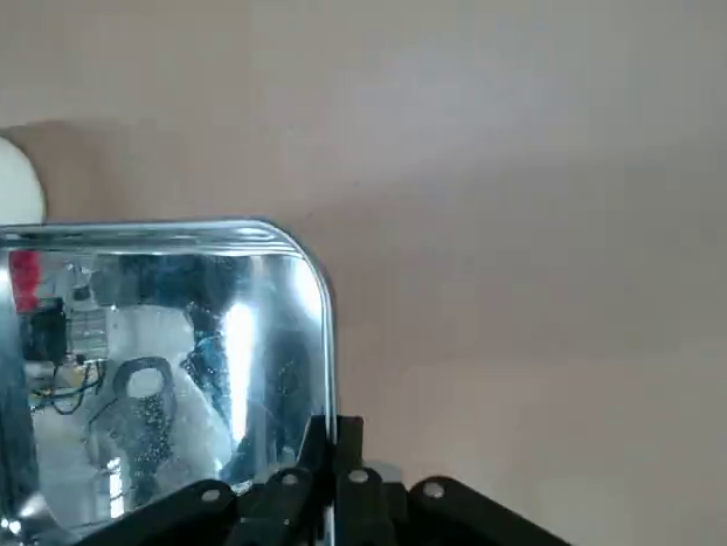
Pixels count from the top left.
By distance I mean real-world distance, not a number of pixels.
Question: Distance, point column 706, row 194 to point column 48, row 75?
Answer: About 0.746 meters apart.

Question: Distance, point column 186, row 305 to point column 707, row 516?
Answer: About 0.764 meters apart.

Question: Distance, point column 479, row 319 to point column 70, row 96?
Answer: About 0.531 meters apart.

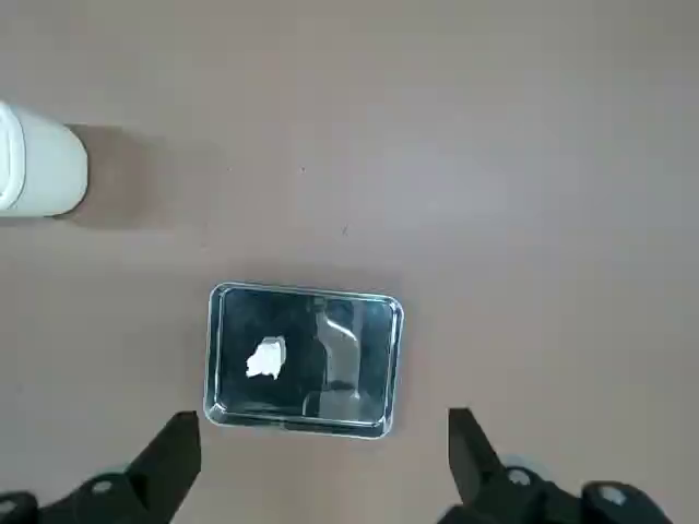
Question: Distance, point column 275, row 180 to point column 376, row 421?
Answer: About 0.364 meters apart.

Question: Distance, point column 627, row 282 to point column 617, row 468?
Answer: About 0.269 meters apart.

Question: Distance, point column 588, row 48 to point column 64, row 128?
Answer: About 0.696 meters apart.

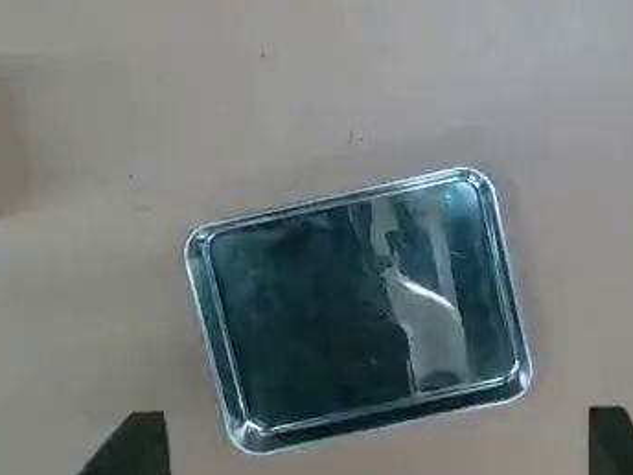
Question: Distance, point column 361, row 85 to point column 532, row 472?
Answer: About 0.368 meters apart.

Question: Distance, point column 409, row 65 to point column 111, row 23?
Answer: About 0.256 meters apart.

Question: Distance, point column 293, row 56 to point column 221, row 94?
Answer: About 0.070 meters apart.

